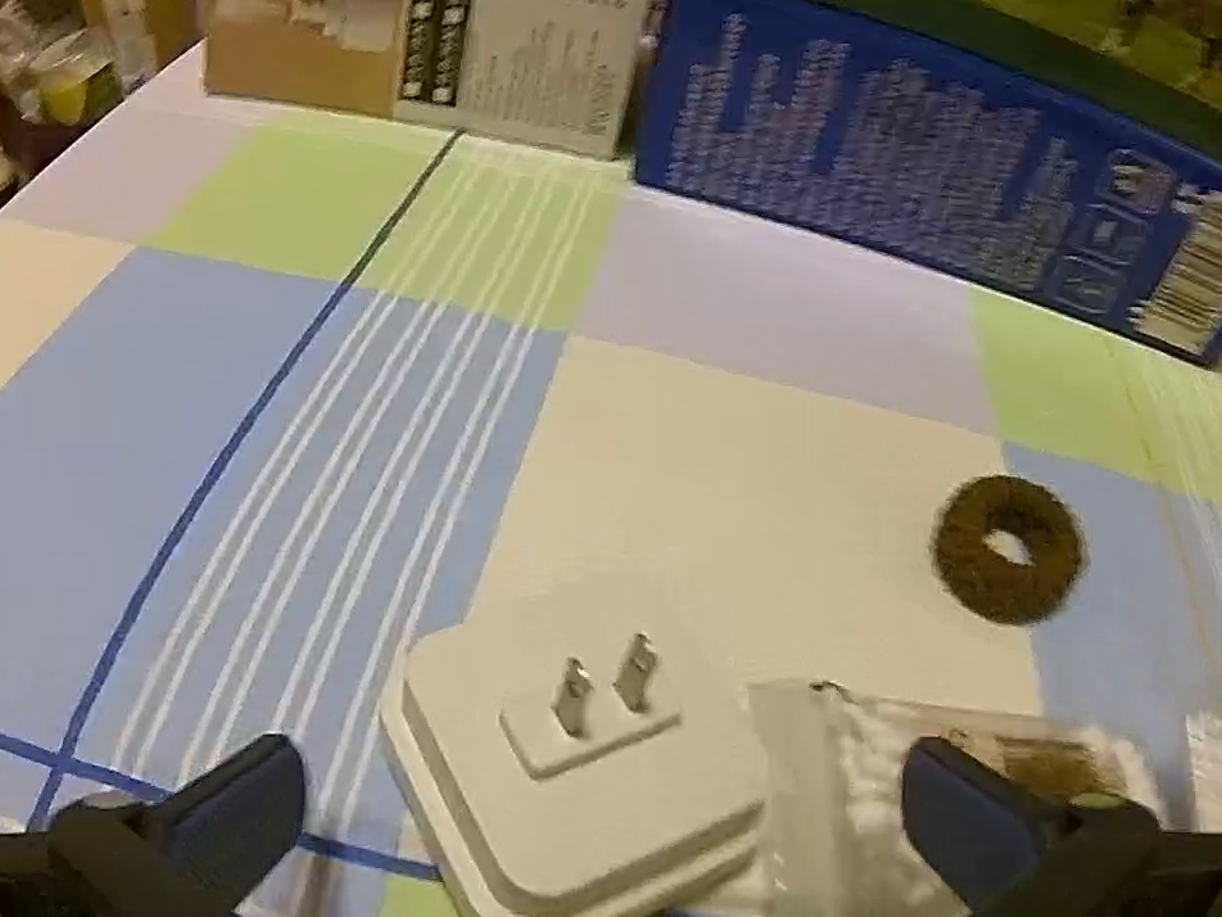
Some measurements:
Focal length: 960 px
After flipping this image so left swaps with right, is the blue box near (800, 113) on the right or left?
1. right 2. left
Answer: 2
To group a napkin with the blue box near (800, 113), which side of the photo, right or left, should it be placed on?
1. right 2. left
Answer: 1
